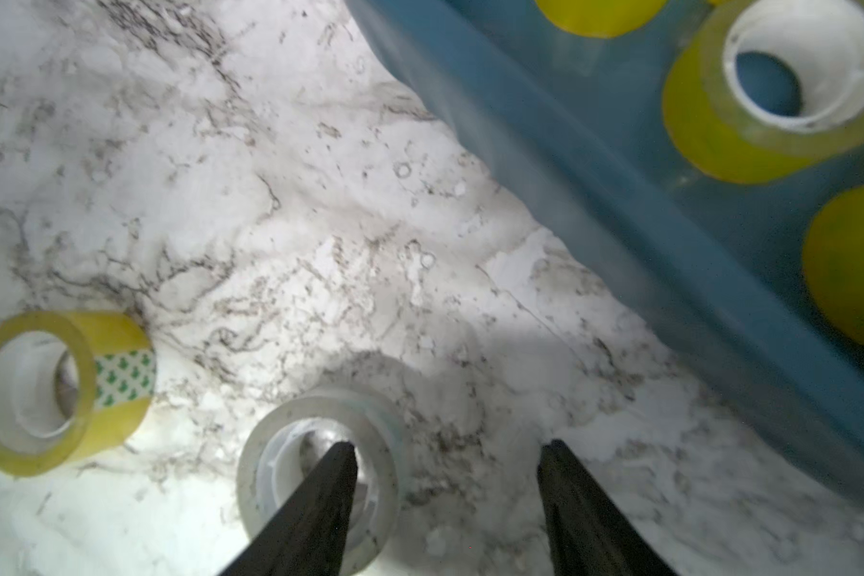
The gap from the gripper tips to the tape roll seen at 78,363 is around 122 mm.
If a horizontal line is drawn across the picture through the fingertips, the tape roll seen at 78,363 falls above it.
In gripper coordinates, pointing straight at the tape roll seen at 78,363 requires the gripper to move up.
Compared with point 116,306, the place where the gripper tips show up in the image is lower.
